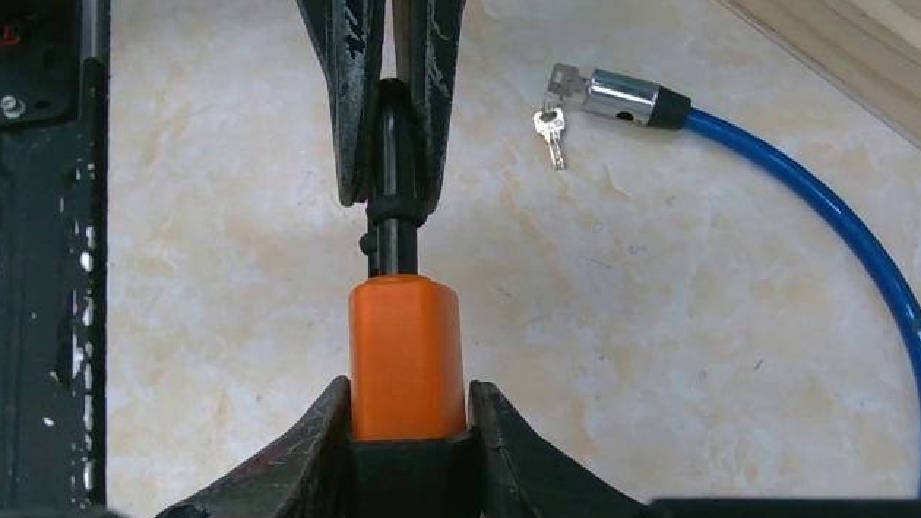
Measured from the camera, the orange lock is 0.102 meters away.
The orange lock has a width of 0.019 meters.
